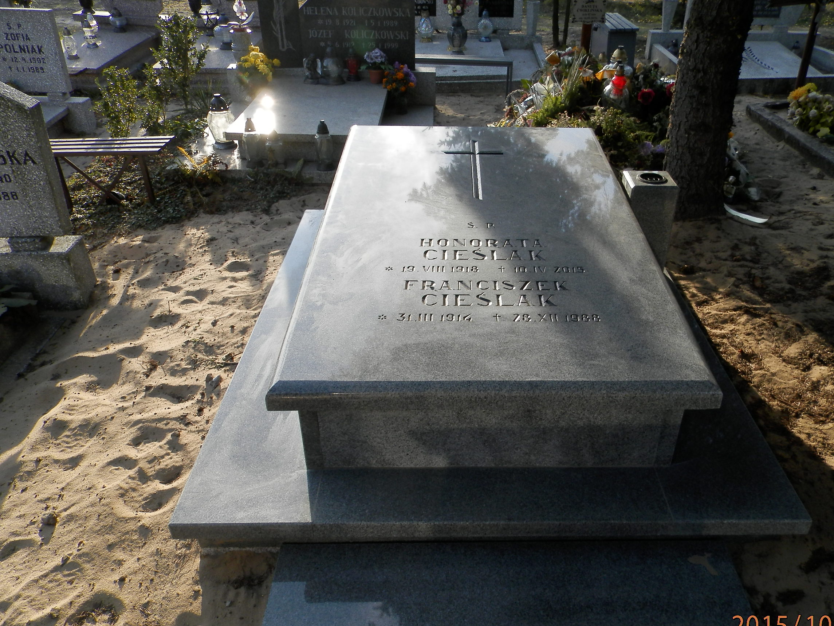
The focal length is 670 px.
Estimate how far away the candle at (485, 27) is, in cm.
722.0
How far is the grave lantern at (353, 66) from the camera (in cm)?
478.2
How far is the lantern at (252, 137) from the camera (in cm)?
407.4
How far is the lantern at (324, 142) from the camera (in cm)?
371.1
